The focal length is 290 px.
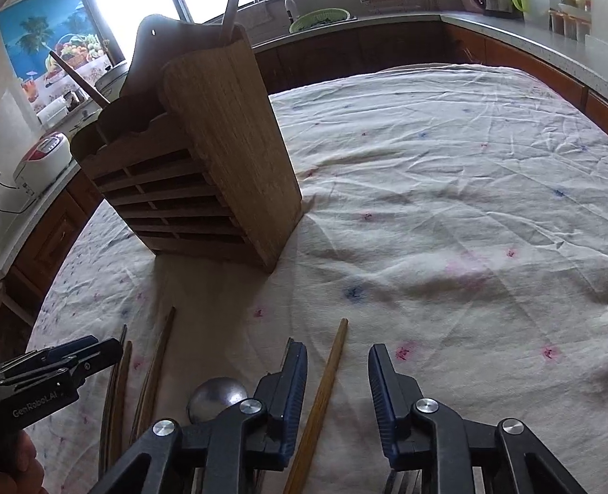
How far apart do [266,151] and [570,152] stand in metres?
0.266

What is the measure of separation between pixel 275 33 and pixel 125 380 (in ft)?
5.974

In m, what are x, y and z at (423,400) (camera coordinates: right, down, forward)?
(0.036, 0.046, 0.074)

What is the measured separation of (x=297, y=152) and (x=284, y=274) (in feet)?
0.498

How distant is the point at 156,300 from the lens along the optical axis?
207 millimetres

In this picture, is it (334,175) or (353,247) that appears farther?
(334,175)

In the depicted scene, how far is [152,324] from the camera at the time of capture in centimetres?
19.2

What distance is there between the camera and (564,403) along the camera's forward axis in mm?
76

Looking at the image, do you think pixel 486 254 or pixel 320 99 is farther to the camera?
pixel 320 99

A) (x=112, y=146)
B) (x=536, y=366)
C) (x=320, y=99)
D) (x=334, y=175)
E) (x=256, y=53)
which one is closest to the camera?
(x=536, y=366)

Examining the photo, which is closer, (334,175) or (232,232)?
(232,232)

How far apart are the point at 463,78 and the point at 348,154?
0.256 m

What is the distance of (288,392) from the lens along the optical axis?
8.5 centimetres

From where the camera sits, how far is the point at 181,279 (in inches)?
8.38

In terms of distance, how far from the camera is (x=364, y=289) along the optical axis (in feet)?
0.511

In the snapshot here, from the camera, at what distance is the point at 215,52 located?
116mm

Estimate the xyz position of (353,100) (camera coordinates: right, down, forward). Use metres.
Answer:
(0.060, -0.196, 0.348)

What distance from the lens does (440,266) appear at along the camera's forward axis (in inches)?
5.85

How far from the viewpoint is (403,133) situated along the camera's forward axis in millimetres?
254

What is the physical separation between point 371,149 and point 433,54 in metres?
1.118

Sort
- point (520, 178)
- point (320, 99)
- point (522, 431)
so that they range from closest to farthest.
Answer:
point (522, 431)
point (520, 178)
point (320, 99)

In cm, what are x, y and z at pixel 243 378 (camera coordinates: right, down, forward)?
(-3.4, 6.9, 14.3)

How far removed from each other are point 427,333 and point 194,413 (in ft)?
0.432
